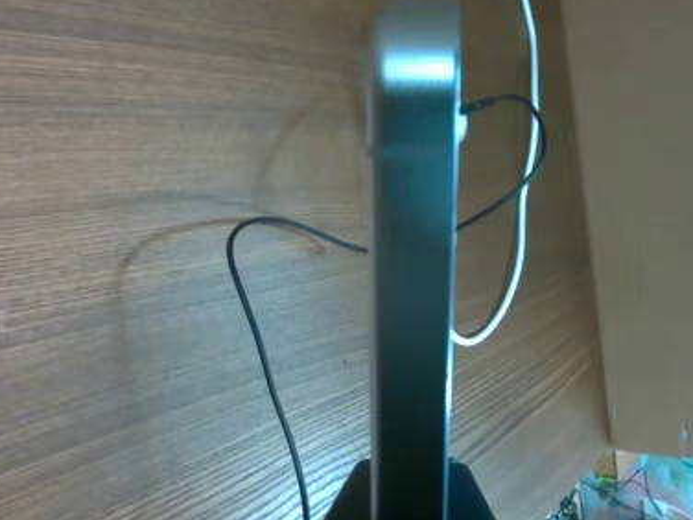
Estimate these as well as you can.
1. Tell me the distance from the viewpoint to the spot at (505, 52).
Roughly 0.722 m
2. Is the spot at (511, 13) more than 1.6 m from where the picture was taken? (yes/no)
No
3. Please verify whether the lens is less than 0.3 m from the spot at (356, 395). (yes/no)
No
